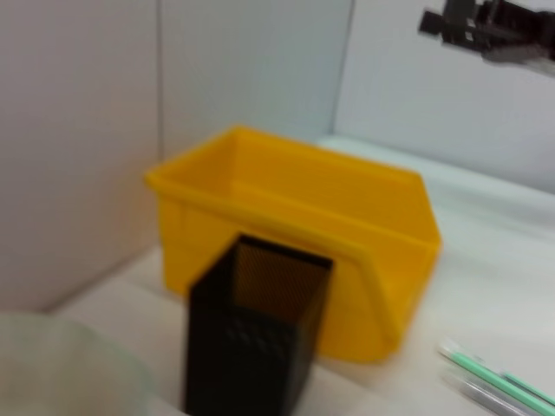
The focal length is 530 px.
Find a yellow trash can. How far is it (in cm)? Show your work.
Location: (359, 212)
Edge pixels: (159, 207), (427, 279)
Apparent size = sqrt((427 - 159)**2 + (279 - 207)**2) = 278 px
Physical size ~ 23.6 cm
Distance from the camera = focal length * physical size / apparent size = 530 * 23.6 / 278 = 45.0 cm
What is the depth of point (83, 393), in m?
0.33
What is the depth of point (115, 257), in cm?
47.7
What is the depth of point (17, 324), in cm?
34.2
